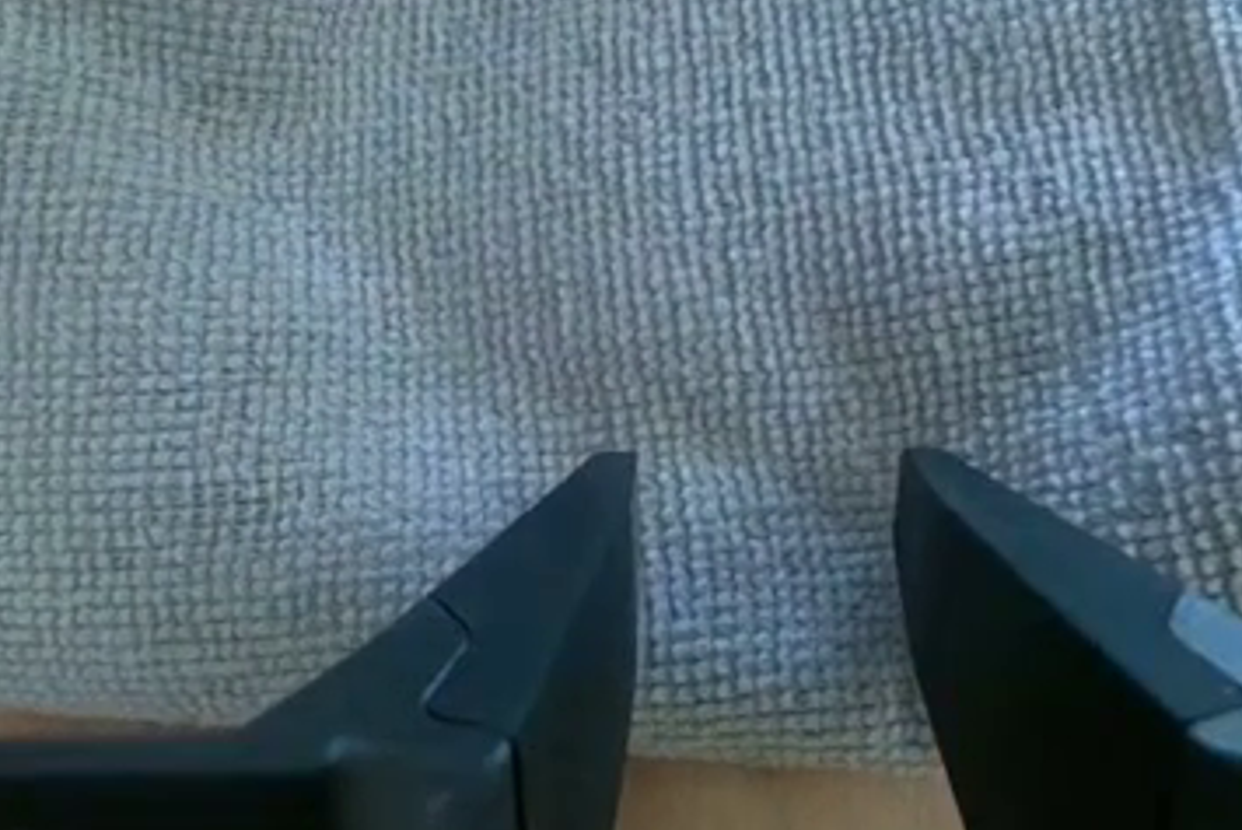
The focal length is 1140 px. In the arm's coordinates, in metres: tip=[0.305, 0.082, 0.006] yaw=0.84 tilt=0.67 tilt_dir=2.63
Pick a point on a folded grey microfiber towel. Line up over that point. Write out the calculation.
Folded grey microfiber towel: pixel (652, 197)
Where the gripper would land: (781, 507)
Error right in the image: about -0.013 m
Error up in the image: about 0.034 m
Image right, in the arm's axes = (cos(yaw), sin(yaw)) = (cos(0.84), sin(0.84)) = (0.667, 0.745)
Image up, in the arm's axes = (-sin(yaw), cos(yaw)) = (-0.745, 0.667)
Move = error right * image right + error up * image up = -0.013 * (0.667, 0.745) + 0.034 * (-0.745, 0.667) = (-0.034, 0.013) m
Goal = tip + move = (0.305, 0.082) + (-0.034, 0.013) = (0.271, 0.095) m
Length of the move = sqrt((-0.034)^2 + 0.013^2) = 0.036 m
Already lined up (within 0.02 m)? 0.036 >= 0.02, so no
